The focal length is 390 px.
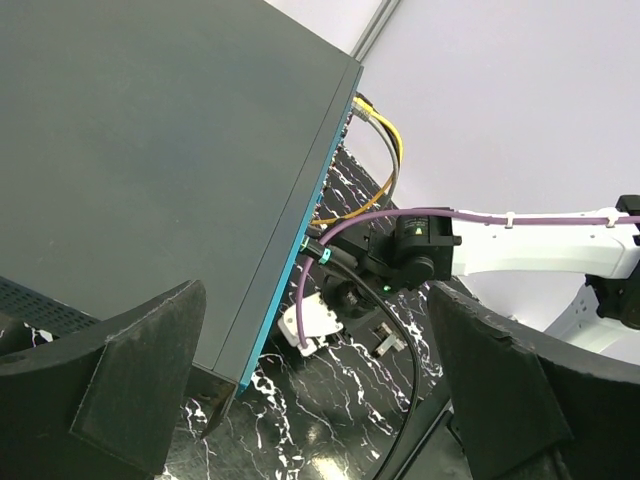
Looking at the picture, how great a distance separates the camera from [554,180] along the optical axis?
0.800 metres

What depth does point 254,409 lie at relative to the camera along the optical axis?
1.663 feet

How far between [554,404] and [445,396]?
684 mm

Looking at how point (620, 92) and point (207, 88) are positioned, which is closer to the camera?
point (207, 88)

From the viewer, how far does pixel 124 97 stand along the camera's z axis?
27.0 cm

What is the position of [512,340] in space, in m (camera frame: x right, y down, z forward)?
(0.045, 0.023, 0.091)

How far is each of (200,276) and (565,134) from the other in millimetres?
812

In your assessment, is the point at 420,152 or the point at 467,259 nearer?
the point at 467,259

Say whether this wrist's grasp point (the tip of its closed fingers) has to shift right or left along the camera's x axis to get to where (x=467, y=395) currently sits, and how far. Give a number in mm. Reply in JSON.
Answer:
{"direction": "right", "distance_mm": 44}

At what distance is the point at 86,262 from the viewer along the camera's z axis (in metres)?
0.194

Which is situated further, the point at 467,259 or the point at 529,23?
the point at 529,23

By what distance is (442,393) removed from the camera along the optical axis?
0.693 m

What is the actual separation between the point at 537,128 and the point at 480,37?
0.740 feet

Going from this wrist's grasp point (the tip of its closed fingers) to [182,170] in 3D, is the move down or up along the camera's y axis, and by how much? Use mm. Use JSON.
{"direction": "up", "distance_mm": 68}

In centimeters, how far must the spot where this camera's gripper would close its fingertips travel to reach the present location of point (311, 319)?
37.8

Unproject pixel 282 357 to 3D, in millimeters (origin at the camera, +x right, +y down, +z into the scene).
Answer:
(-57, 167, 571)

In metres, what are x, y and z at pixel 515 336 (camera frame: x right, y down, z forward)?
(0.047, 0.022, 0.093)

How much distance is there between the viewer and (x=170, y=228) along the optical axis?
0.750 ft

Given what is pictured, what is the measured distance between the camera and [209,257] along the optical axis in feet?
0.755

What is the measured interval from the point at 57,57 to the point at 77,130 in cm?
6.9

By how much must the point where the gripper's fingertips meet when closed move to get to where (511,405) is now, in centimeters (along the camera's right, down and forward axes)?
(4.5, 1.7, -6.2)

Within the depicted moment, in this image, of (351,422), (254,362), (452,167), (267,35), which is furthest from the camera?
(452,167)

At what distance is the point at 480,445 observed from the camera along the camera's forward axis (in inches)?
4.08

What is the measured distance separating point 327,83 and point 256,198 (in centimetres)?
21.6

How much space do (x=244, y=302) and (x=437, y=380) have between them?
0.586 metres

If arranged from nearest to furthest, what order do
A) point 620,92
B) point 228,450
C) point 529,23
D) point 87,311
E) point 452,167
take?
1. point 87,311
2. point 228,450
3. point 620,92
4. point 529,23
5. point 452,167

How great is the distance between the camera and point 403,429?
1.943 ft
